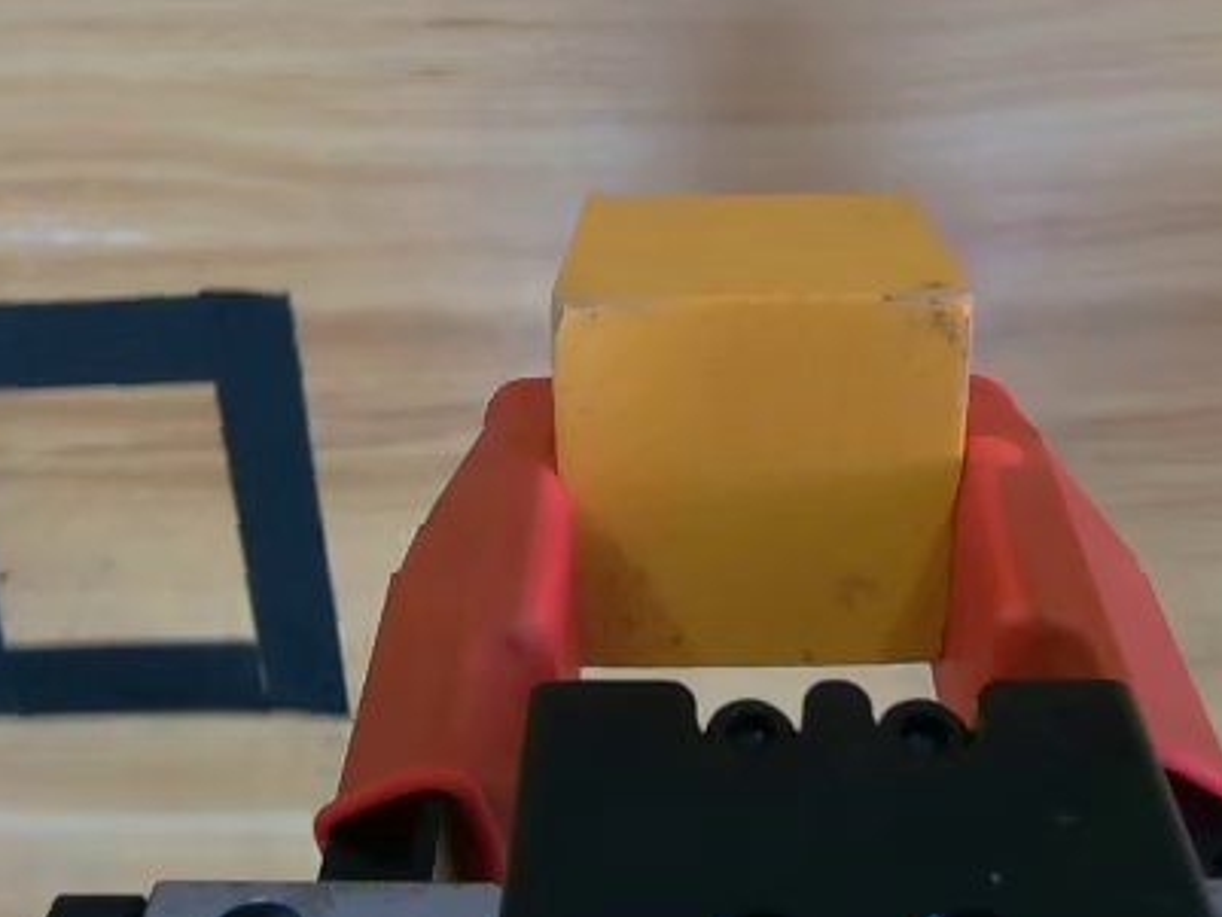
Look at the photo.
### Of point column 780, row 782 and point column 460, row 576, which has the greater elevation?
point column 780, row 782

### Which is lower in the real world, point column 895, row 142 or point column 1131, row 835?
point column 895, row 142

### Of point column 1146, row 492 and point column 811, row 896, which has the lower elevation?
point column 1146, row 492

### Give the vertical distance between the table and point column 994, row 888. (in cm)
approximately 17.7 cm

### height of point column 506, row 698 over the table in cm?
approximately 15.2 cm

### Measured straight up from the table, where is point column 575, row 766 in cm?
approximately 17.0 cm

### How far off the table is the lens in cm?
approximately 23.5 cm

